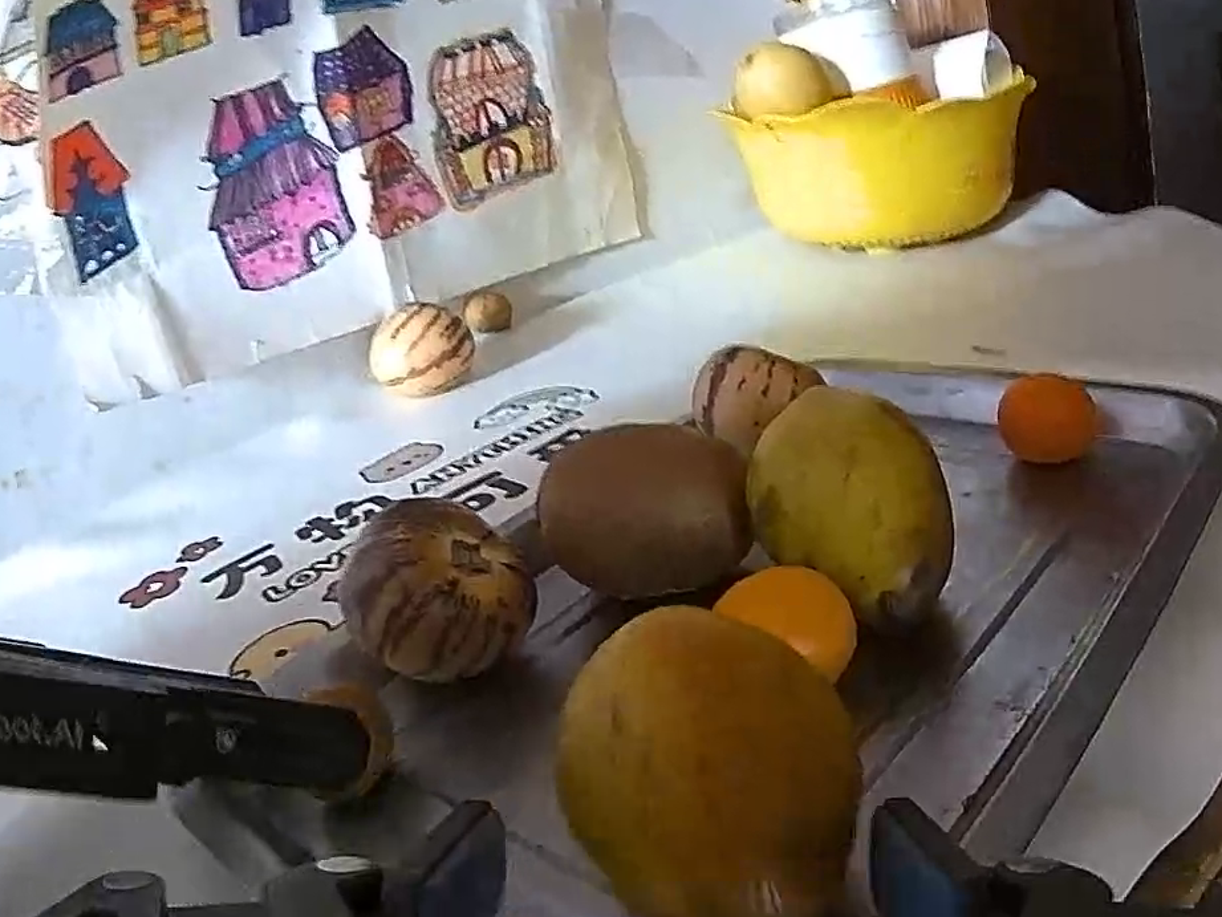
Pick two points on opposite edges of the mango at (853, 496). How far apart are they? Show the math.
True size: about 5.9 cm
Opposite edges: (763, 432), (951, 566)
Apparent size = sqrt((951 - 763)^2 + (566 - 432)^2) = 231 px
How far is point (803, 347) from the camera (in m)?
0.451
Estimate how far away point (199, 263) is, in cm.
45.1
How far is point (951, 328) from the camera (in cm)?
44.1
